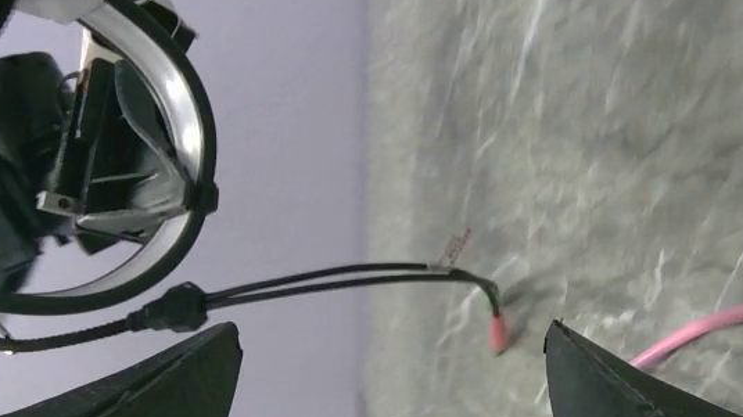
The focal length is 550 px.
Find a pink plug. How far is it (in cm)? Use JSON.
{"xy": [499, 338], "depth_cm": 28.1}
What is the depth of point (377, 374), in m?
0.651
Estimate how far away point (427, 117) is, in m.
0.415
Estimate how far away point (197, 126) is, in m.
0.264
